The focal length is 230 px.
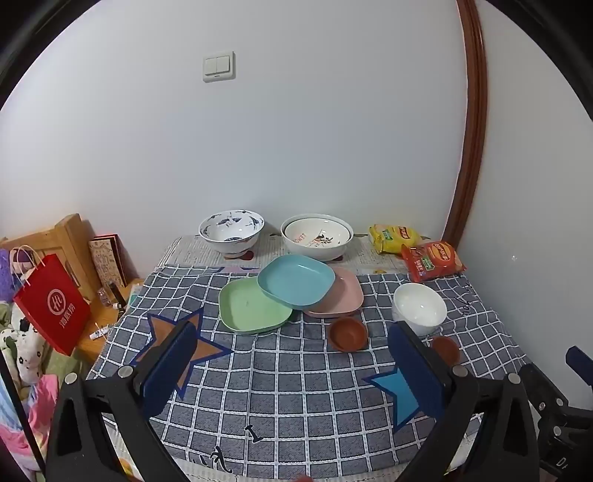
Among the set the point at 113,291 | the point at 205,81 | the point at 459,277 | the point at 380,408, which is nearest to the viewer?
the point at 380,408

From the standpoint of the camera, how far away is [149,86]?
41.8 centimetres

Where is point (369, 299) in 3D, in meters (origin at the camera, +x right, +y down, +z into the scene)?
(0.170, 0.093, 0.483)

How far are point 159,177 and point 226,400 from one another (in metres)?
0.640

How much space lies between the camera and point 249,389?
31.2 cm

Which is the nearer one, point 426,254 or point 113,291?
point 426,254

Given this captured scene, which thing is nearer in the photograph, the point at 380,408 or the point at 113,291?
the point at 380,408

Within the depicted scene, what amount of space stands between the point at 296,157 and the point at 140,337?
1.925 ft

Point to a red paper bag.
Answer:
(52, 304)

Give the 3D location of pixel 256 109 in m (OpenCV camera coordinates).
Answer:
(-0.098, -0.397, 0.510)

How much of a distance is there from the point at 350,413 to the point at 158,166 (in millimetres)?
778

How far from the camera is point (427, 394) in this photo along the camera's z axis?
6.5 cm

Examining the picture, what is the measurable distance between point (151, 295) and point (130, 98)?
592 millimetres

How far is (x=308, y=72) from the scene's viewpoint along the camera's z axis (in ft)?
1.490

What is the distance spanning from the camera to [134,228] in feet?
2.234

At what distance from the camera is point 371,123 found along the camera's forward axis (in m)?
0.542

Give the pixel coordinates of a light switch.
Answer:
(219, 67)

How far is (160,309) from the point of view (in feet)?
1.378

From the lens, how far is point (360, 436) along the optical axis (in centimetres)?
24.7
